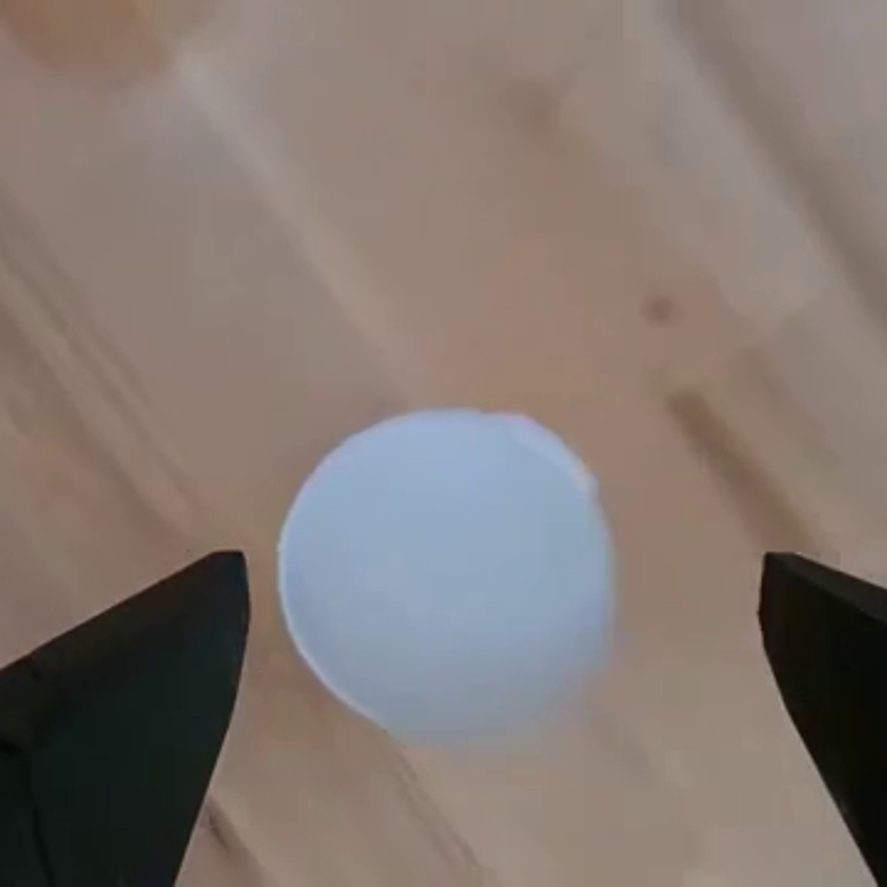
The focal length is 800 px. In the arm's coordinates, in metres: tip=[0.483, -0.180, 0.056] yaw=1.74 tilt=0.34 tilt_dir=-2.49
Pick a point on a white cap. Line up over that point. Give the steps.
White cap: at (444, 545)
Spot straight below the gripper: (515, 581)
Error right in the image ≈ -0.009 m
Error up in the image ≈ 0.006 m
Image right, in the arm's axes = (cos(yaw), sin(yaw)) = (cos(1.74), sin(1.74)) = (-0.168, 0.986)
Image up, in the arm's axes = (-sin(yaw), cos(yaw)) = (-0.986, -0.168)
Move = error right × image right + error up × image up = -0.009 × (-0.168, 0.986) + 0.006 × (-0.986, -0.168) = (-0.004, -0.010) m
New position = tip + move = (0.483, -0.180) + (-0.004, -0.010) = (0.479, -0.190) m
Distance to move = √((-0.004)² + (-0.010)²) = 0.011 m
Lined up before the move (within 0.02 m)? 0.011 < 0.02, so yes
